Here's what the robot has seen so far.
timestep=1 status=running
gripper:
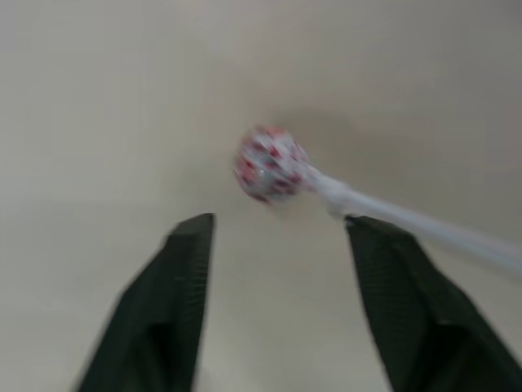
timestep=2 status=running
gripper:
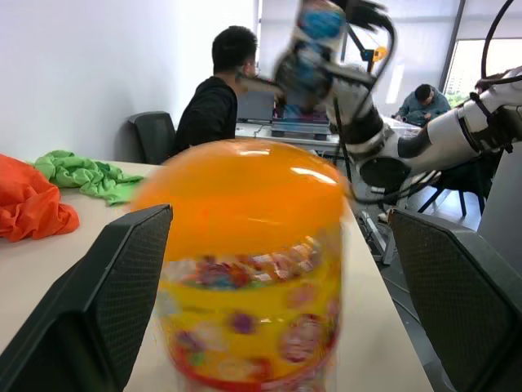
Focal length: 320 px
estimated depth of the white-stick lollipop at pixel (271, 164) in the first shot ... 105 millimeters.
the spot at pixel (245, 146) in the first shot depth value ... 111 millimeters.
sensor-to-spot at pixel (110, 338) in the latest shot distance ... 62 millimeters.
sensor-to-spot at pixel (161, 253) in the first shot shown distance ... 75 millimeters.
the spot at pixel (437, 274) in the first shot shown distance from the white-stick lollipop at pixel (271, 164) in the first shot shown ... 58 millimeters.
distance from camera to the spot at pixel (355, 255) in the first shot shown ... 96 millimeters.
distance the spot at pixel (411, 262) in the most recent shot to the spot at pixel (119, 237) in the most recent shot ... 77 millimeters.
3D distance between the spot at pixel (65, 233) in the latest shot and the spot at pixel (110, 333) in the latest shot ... 562 millimeters.
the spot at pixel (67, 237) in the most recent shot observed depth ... 529 millimeters.
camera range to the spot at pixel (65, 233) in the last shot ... 539 millimeters.
